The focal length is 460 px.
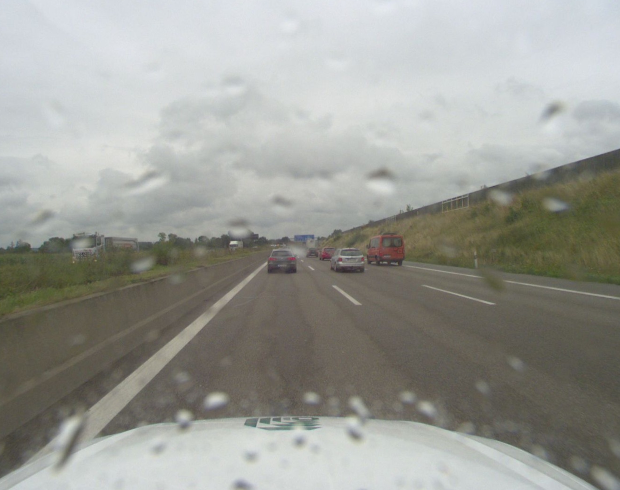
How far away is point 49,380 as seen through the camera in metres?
4.27

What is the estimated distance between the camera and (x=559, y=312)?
10.6 meters

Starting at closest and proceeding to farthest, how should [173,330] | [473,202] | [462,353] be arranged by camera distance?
[462,353] → [173,330] → [473,202]

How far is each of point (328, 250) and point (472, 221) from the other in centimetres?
1620

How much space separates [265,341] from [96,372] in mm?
2725

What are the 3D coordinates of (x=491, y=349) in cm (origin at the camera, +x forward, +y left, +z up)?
(694, -262, -151)

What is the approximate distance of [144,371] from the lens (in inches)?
219

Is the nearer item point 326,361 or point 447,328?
point 326,361

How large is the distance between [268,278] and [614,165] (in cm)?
2984

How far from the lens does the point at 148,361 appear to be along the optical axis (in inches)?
237

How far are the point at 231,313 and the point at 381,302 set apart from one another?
4.27 m

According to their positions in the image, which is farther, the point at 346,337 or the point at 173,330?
the point at 173,330

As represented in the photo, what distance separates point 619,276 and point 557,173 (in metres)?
24.7

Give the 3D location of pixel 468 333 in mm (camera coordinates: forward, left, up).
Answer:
(8194, -2702, -1528)

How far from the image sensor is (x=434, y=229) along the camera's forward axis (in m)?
63.8

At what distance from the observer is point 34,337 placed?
4.24 metres

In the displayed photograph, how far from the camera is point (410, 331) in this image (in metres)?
8.21

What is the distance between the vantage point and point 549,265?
28.2m

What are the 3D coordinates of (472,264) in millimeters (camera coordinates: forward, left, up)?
(34180, -11582, -1352)

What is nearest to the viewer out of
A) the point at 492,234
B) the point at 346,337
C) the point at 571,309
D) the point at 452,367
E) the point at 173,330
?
the point at 452,367

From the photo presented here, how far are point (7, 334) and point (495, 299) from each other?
40.3ft

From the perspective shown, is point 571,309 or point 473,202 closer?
point 571,309

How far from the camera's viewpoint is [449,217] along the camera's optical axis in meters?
64.8
